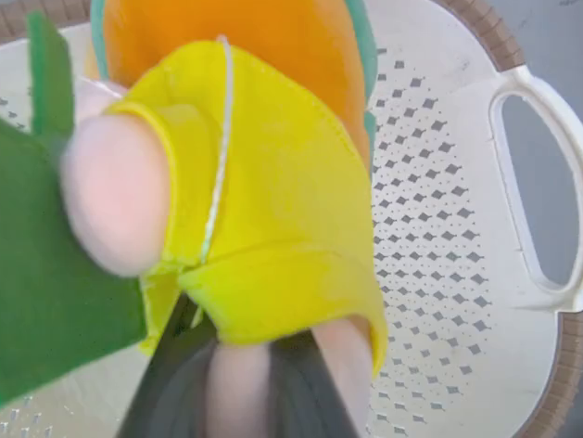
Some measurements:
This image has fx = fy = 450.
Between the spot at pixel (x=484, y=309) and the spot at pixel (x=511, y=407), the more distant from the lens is the spot at pixel (x=484, y=309).
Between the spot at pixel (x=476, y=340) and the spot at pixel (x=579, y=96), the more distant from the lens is the spot at pixel (x=579, y=96).
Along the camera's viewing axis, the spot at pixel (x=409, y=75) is 26 centimetres out.
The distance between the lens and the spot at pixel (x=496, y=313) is 24 centimetres.
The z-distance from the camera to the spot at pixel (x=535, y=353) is 22 centimetres.
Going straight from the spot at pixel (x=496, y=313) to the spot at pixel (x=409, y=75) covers 13 centimetres.
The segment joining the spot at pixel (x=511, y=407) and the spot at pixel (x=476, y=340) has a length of 4 centimetres.
